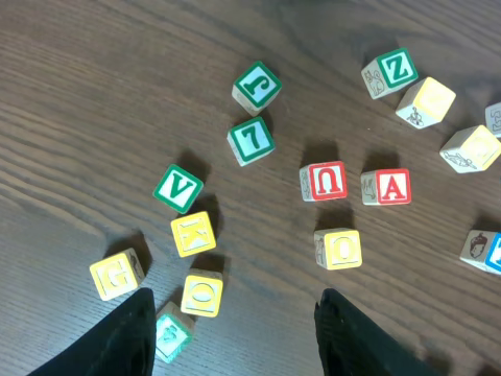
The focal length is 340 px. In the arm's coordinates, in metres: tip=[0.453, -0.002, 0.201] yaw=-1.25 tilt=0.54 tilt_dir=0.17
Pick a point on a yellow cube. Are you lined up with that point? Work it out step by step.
Yellow cube: at (191, 228)
Spot straight below the gripper: (212, 247)
Offset right in the picture ≈ -0.017 m
Offset up in the picture ≈ 0.015 m
Picture right, in the arm's axes = (cos(yaw), sin(yaw)) = (cos(-1.25), sin(-1.25)) = (0.315, -0.949)
Picture up, in the arm's axes = (-sin(yaw), cos(yaw)) = (0.949, 0.315)
Move = offset right * picture right + offset up * picture up = -0.017 * (0.315, -0.949) + 0.015 * (0.949, 0.315) = (0.009, 0.021) m
New position = tip + move = (0.453, -0.002) + (0.009, 0.021) = (0.462, 0.019) m
Distance to move = sqrt(0.009^2 + 0.021^2) = 0.023 m
Lined up (within 0.02 m)? 0.023 >= 0.02, so no
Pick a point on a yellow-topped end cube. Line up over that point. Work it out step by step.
Yellow-topped end cube: at (203, 290)
Spot straight below the gripper: (212, 247)
Offset right in the picture ≈ -0.007 m
Offset up in the picture ≈ -0.034 m
Picture right, in the arm's axes = (cos(yaw), sin(yaw)) = (cos(-1.25), sin(-1.25)) = (0.315, -0.949)
Picture up, in the arm's axes = (-sin(yaw), cos(yaw)) = (0.949, 0.315)
Move = offset right * picture right + offset up * picture up = -0.007 * (0.315, -0.949) + (-0.034) * (0.949, 0.315) = (-0.034, -0.004) m
New position = tip + move = (0.453, -0.002) + (-0.034, -0.004) = (0.419, -0.006) m
Distance to move = sqrt((-0.034)^2 + (-0.004)^2) = 0.034 m
Lined up before moving (within 0.02 m)? 0.034 >= 0.02, so no
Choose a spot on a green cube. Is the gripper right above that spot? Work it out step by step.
Green cube: at (180, 187)
Spot straight below the gripper: (212, 247)
Offset right in the picture ≈ -0.026 m
Offset up in the picture ≈ 0.048 m
Picture right, in the arm's axes = (cos(yaw), sin(yaw)) = (cos(-1.25), sin(-1.25)) = (0.315, -0.949)
Picture up, in the arm's axes = (-sin(yaw), cos(yaw)) = (0.949, 0.315)
Move = offset right * picture right + offset up * picture up = -0.026 * (0.315, -0.949) + 0.048 * (0.949, 0.315) = (0.037, 0.040) m
New position = tip + move = (0.453, -0.002) + (0.037, 0.040) = (0.490, 0.038) m
Distance to move = sqrt(0.037^2 + 0.040^2) = 0.054 m
Lined up (within 0.02 m)? 0.054 >= 0.02, so no
